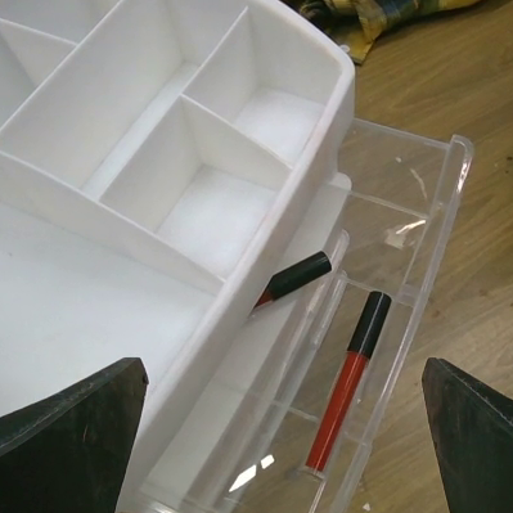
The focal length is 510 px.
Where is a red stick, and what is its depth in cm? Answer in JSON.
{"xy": [338, 406], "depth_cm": 25.4}
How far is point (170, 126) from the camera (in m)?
0.22
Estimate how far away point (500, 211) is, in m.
0.47
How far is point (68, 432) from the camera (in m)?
0.10
